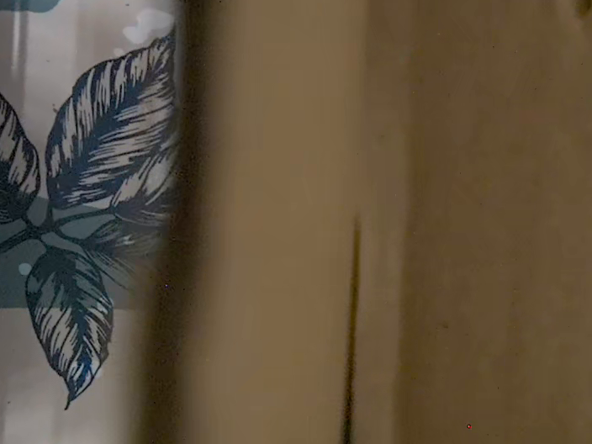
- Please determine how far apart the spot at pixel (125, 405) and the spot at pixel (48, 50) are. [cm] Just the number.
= 29.9
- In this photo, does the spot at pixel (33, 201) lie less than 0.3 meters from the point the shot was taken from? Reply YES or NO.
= NO.
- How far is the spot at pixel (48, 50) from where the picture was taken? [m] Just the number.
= 0.595
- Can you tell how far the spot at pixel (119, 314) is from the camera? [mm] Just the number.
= 596
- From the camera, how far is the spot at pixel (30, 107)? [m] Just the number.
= 0.591
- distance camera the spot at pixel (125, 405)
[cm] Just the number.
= 59.2
